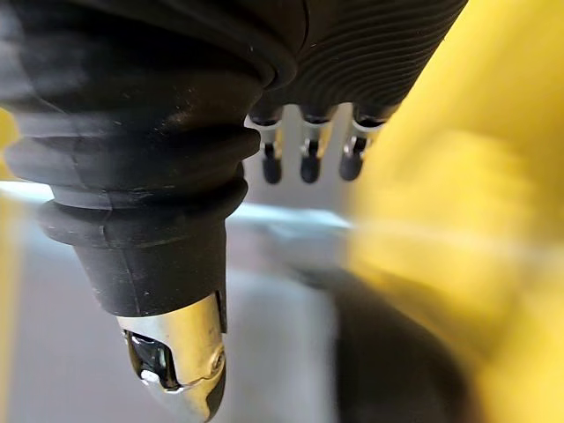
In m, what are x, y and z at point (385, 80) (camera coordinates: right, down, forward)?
(0.031, -0.041, 0.077)

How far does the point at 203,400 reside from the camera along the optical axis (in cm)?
9.1

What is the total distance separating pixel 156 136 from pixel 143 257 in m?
0.029

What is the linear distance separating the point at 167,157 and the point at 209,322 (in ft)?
0.171

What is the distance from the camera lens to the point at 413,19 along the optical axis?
5.9 cm

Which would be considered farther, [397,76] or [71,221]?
[397,76]

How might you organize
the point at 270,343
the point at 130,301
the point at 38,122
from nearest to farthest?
1. the point at 38,122
2. the point at 130,301
3. the point at 270,343

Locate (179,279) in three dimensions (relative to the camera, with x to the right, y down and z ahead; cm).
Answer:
(-2.5, 1.5, 6.8)

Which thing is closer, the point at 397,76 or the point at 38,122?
the point at 38,122

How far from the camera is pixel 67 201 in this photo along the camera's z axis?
0.054 m

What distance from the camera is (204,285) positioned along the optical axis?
7.3 cm

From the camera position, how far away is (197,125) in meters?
0.052

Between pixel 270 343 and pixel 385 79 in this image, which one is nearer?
pixel 385 79

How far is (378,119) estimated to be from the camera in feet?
0.349

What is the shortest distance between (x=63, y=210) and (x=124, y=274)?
0.062 ft

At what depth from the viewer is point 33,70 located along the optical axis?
1.43 inches

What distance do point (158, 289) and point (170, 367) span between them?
3.1 cm

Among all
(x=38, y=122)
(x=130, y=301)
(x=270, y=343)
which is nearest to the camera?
(x=38, y=122)

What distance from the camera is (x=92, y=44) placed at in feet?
0.115

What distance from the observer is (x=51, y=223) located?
2.18 inches

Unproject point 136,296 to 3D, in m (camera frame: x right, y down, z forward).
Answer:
(-0.035, 0.019, 0.066)

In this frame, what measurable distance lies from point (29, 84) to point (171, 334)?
0.064 metres

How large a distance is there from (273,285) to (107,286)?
130mm
